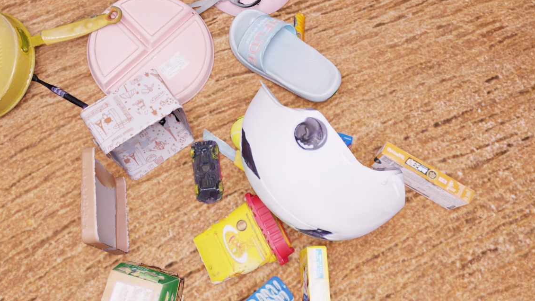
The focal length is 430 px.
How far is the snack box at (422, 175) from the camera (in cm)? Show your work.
Edge pixels: (377, 152), (467, 203)
Real size ≈ 17.1 cm
Size in the image = √((467 − 377)² + (203 − 152)²) = 103 px
Distance from the camera = focal length × real size / size in the image = 430 × 17.1 / 103 = 71.4 cm
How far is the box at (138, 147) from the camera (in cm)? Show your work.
Edge pixels: (170, 91), (82, 239)
Real size ≈ 26.3 cm
Size in the image = √((170 − 82)² + (239 − 91)²) = 172 px
Distance from the camera = focal length × real size / size in the image = 430 × 26.3 / 172 = 65.8 cm
